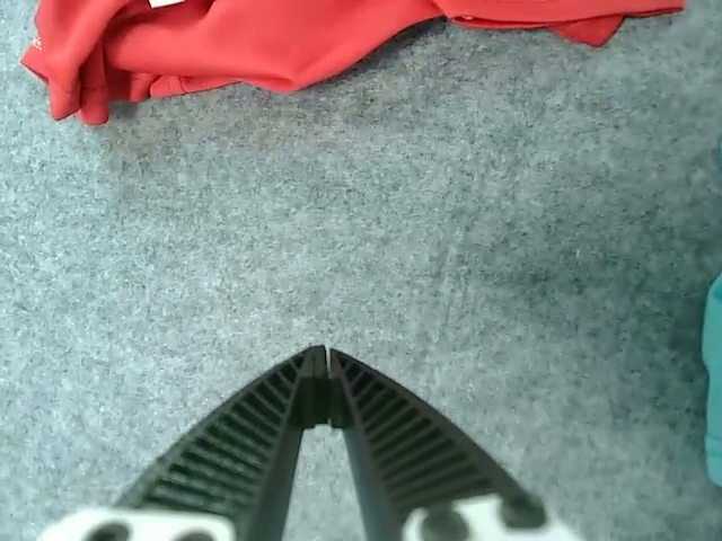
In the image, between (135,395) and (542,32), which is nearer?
(542,32)

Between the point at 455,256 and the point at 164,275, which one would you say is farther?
the point at 164,275

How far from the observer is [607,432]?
0.215 m

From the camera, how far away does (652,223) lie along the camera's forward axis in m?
0.216

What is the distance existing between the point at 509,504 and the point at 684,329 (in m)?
0.175

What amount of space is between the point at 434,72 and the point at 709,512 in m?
0.222

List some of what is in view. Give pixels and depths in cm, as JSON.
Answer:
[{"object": "red shirt", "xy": [283, 38], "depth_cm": 22.2}]

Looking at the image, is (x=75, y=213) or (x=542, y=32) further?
(x=75, y=213)

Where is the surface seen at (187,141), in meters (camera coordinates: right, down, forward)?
(-0.089, -0.068, 0.265)

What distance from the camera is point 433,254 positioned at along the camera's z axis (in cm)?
23.5

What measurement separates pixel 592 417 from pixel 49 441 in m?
0.271

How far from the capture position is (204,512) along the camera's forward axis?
78 mm

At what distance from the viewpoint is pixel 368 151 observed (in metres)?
0.244

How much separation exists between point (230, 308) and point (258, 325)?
1.7 cm

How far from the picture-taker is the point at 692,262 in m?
0.212

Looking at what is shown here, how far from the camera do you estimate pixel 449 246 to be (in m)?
0.234

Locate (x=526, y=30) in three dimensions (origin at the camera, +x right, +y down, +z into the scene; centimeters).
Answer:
(7.6, -10.9, 23.2)

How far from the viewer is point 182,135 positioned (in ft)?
0.873
